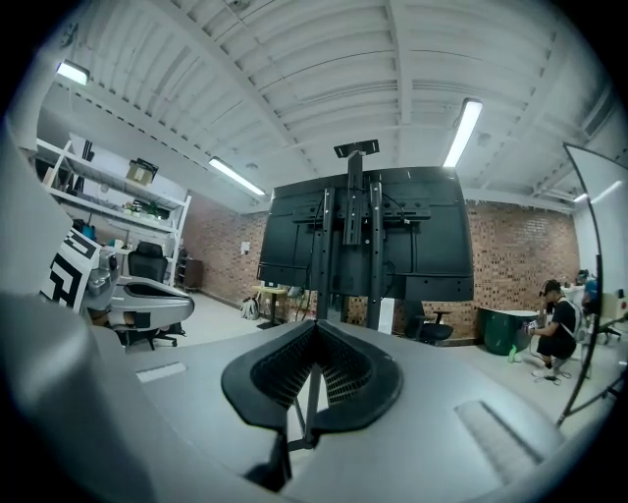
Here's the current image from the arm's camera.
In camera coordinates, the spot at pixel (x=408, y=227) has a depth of 0.610m.
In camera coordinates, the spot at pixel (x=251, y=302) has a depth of 2.759m.
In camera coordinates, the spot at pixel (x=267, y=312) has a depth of 2.864m.
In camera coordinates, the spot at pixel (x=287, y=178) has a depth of 2.733m.
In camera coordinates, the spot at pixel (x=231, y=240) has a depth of 3.726m.
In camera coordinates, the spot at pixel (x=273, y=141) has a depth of 1.879m.
